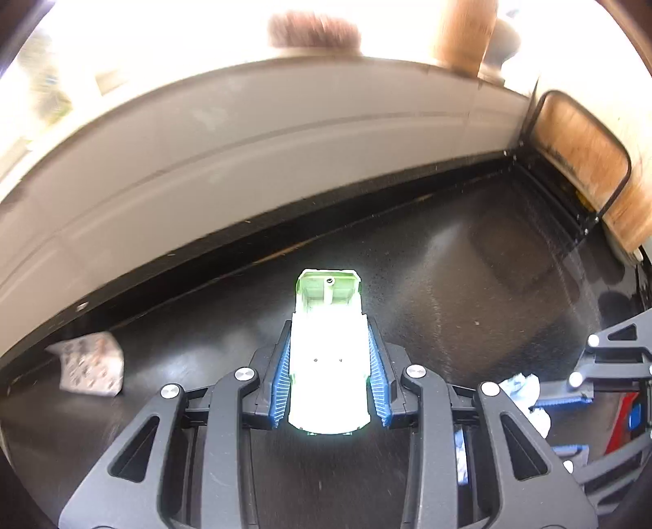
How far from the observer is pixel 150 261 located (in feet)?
0.600

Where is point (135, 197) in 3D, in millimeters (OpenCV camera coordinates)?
(-145, -50, 144)

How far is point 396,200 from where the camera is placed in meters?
0.290

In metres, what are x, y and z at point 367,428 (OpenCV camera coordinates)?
(0.030, 0.123, 0.156)

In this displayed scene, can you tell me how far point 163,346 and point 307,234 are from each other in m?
0.180

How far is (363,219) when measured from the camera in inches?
10.93

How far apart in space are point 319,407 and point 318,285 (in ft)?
0.198

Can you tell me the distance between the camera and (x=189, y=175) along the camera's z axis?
0.528ft

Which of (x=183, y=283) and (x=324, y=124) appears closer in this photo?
(x=324, y=124)

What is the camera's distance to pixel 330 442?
0.488 feet

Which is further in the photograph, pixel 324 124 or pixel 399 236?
pixel 399 236

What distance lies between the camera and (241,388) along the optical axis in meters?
0.064

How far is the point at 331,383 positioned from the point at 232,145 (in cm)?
16.9

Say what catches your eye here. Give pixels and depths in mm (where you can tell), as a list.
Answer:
- pale green plastic tray (328,358): 96 mm
- blister pack (88,368)
- glossy black counter (469,285): 235 mm
- pale tiled wall (285,122): 169 mm
- wooden board (579,163)

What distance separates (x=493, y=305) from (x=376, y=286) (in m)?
0.134

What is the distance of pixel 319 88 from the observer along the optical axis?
157 mm

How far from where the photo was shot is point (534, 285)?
0.239 metres

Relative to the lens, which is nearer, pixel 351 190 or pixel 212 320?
pixel 212 320
